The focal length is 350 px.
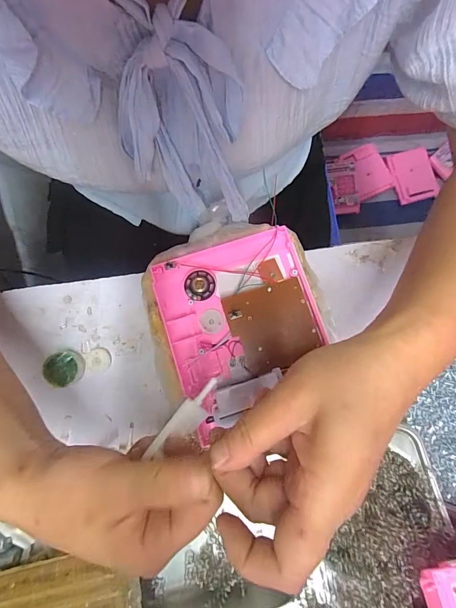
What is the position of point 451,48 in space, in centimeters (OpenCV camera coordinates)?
(13.4, -15.4, 20.0)

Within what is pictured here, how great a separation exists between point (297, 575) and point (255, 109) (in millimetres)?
272

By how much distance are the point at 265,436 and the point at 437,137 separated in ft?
4.100

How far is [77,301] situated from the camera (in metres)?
0.353

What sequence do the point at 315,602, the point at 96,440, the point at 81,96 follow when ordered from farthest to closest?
1. the point at 96,440
2. the point at 315,602
3. the point at 81,96

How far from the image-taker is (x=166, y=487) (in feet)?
0.562

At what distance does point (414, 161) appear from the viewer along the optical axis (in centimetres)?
106.6

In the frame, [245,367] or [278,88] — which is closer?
[278,88]

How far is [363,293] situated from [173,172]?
0.723 feet

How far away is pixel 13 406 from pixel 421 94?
1.142 ft

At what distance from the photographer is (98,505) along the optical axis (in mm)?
179

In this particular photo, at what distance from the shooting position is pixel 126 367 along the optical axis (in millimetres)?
343

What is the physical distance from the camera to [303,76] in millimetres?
222

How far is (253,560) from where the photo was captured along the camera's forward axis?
16.3 centimetres

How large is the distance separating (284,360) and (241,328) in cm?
4.7

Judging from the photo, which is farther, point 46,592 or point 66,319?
point 66,319

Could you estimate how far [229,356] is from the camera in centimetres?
31.5

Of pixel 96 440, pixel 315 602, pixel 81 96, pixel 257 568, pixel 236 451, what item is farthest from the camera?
pixel 96 440

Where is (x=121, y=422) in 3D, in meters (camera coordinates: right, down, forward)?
(-0.100, 0.111, 0.336)

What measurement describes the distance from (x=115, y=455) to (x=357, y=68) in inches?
11.98

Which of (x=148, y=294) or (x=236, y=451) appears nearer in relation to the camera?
(x=236, y=451)

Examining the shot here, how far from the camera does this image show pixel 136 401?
1.112 ft

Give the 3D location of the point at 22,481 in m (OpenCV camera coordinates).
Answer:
(-0.110, 0.094, 0.192)
